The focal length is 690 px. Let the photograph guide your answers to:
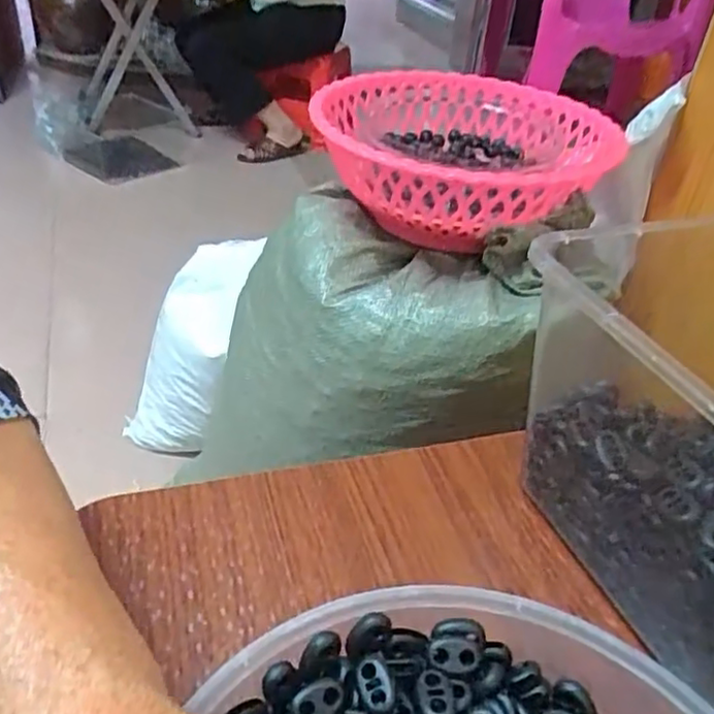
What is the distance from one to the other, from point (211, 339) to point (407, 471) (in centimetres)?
77.5

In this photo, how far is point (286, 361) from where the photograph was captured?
2.242ft

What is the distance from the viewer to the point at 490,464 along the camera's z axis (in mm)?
408

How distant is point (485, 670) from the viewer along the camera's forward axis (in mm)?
272

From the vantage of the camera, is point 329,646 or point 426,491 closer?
point 329,646

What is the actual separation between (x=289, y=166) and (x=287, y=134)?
11.7 centimetres

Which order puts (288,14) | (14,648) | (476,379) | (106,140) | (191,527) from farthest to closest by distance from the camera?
(288,14) → (106,140) → (476,379) → (191,527) → (14,648)

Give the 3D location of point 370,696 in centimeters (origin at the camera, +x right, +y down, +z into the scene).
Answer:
(0.5, 12.7, 25.7)

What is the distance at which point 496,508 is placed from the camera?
0.385m

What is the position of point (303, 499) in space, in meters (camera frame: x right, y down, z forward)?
(-0.029, 0.078, 0.374)

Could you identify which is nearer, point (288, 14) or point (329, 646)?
point (329, 646)

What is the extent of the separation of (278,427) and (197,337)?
0.469 m

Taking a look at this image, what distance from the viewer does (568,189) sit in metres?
0.596

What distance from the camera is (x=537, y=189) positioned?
1.915ft

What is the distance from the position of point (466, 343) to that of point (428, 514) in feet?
0.824

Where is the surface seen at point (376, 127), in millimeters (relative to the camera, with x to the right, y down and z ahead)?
(23, -274, 821)

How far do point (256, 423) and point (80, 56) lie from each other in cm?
236.9

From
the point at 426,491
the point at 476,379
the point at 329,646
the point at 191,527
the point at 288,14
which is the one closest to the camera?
the point at 329,646

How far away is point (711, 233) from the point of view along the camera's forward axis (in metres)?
0.628

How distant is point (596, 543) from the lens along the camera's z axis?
0.335m

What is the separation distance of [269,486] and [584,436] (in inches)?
6.61

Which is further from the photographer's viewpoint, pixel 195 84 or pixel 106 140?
pixel 195 84

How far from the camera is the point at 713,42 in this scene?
61.8 centimetres
